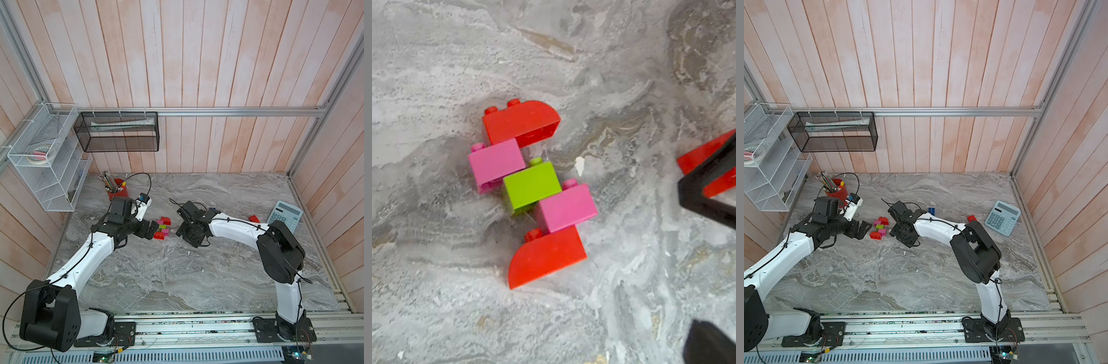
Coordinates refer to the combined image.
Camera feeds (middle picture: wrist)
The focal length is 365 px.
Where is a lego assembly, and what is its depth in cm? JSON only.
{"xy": [531, 189], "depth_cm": 21.9}
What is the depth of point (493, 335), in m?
0.22
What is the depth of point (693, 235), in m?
0.25
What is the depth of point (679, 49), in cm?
29.2
